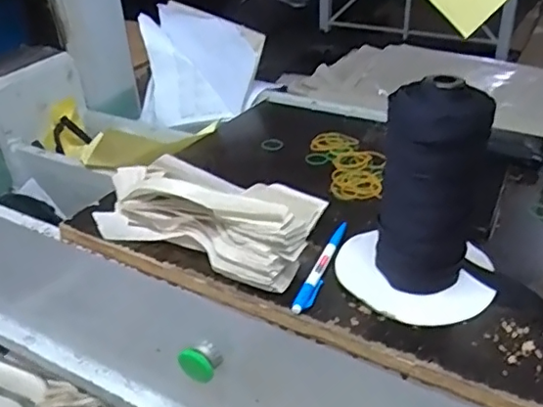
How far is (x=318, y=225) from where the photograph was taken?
0.56 m

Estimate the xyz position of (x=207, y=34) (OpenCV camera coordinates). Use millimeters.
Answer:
(-105, -278, 936)

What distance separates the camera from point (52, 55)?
91.4 centimetres

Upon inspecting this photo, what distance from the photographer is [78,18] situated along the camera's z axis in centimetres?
90.4

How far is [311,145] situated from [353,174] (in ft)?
0.32

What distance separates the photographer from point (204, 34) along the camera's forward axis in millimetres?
938

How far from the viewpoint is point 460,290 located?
48.4 cm

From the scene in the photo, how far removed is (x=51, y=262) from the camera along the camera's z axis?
90.9 centimetres

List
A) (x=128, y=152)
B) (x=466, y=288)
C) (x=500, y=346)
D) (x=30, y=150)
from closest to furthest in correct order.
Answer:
(x=500, y=346)
(x=466, y=288)
(x=128, y=152)
(x=30, y=150)

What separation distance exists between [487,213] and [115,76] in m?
0.73

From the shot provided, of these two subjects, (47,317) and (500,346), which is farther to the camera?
(47,317)

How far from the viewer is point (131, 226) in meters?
0.57

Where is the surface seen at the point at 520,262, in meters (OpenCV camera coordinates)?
(0.226, 0.054, 0.513)

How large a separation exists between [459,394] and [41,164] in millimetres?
678

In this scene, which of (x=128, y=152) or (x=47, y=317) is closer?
(x=128, y=152)

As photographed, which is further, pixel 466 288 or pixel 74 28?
pixel 74 28

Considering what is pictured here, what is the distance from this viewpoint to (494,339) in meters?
0.43

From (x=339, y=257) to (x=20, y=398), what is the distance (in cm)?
50.0

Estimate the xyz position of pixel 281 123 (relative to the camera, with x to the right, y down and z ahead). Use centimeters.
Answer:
(1.4, -11.1, 79.2)

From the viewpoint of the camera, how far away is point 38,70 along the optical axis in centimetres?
88.7

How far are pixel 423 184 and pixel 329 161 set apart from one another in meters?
0.28

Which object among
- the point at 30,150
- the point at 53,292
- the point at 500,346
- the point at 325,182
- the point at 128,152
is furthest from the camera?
the point at 53,292

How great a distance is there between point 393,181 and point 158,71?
64.6cm
